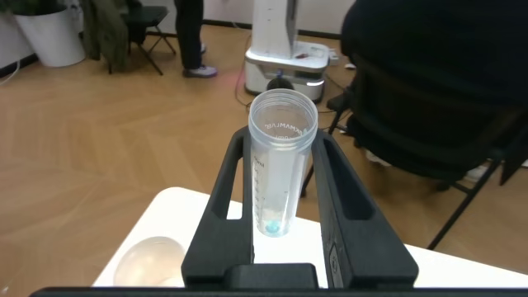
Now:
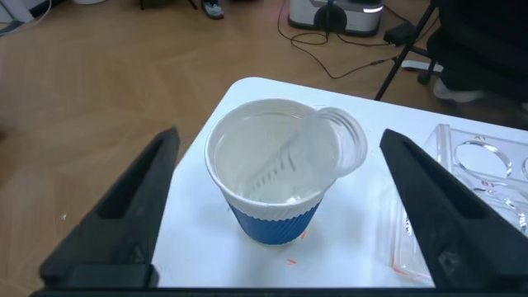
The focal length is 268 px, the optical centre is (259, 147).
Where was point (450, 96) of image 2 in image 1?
[377, 160]
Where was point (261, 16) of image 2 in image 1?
[221, 84]
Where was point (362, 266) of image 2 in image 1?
out of view
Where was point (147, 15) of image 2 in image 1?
[114, 79]
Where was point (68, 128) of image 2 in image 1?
[21, 193]
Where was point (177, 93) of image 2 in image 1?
[138, 157]
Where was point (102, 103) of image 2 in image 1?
[61, 166]
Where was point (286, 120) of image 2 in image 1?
[165, 253]
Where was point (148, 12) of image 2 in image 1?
[116, 77]
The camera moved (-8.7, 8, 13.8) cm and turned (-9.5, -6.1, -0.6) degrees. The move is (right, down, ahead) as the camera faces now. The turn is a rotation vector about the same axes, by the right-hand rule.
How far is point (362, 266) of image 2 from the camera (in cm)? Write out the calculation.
In image 1: out of view, so can't triangulate
Depth ≈ 18.9 cm
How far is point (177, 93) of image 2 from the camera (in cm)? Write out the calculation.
In image 1: (138, 157)
Lens distortion: small
Without the rotation = (138, 157) rotated by (9.5, 6.1, 0.6) degrees = (170, 112)
Shift in y = 112 - 93 = 19 px
Pixels from centre = 112 - 147 = -35 px
Depth = (focal length · move down - pixels from centre · move ahead) / shift = (268 · 8 - (-35) · 13.8) / 19 = (2144 - (-483)) / 19 = 2627 / 19 = 138.3 cm
